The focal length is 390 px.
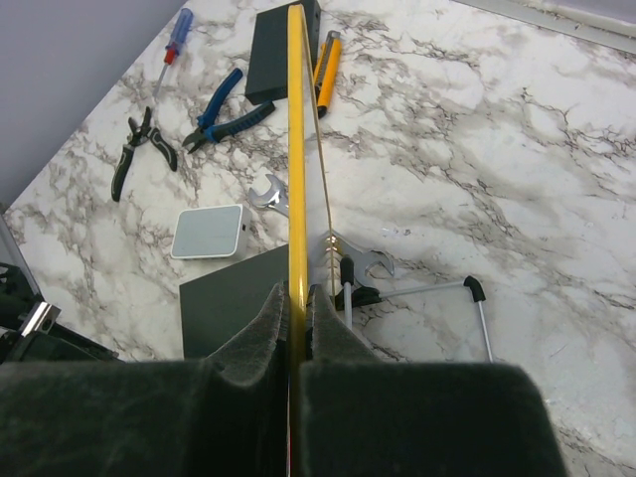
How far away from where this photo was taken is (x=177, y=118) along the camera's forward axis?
2.078ft

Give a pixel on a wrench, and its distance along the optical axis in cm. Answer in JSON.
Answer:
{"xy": [270, 193], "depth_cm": 50.2}

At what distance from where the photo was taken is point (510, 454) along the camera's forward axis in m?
0.029

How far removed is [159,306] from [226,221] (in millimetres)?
149

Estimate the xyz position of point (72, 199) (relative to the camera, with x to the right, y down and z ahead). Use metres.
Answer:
(-0.432, -0.073, 0.668)

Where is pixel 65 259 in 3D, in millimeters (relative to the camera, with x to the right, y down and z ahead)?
(-413, 30, 622)

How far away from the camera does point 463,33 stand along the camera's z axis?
1.585 ft

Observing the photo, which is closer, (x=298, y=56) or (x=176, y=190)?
(x=298, y=56)

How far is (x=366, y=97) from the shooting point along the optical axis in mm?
504

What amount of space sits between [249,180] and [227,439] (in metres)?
0.505

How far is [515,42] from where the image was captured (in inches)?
17.78

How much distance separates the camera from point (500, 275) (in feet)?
1.224

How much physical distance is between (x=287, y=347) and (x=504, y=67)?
47.8 centimetres

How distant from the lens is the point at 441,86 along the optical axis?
0.468m

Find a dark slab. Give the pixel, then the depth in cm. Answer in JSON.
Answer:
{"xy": [234, 302], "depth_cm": 44.5}

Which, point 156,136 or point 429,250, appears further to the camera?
point 156,136

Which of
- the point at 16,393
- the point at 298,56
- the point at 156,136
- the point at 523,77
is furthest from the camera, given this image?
the point at 156,136

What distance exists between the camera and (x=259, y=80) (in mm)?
553

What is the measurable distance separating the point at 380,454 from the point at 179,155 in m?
0.633
